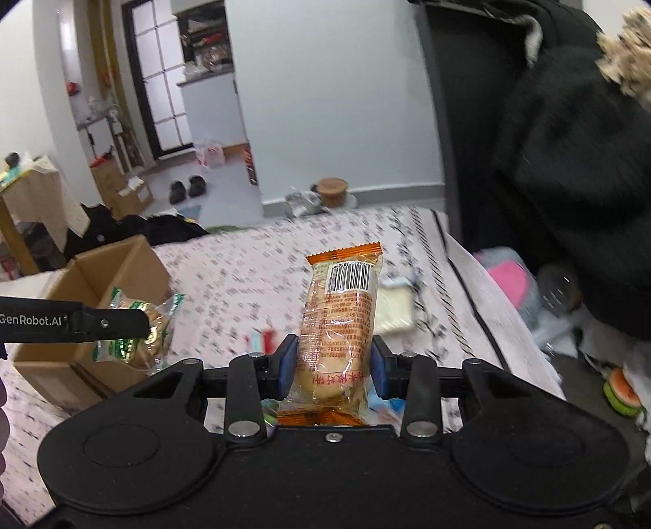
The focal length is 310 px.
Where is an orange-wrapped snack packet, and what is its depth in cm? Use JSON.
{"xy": [333, 357], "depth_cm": 12.0}
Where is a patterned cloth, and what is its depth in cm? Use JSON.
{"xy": [240, 281], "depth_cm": 37.5}
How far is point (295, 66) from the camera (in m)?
1.025
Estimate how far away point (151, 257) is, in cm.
32.6
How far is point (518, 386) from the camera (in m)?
0.069
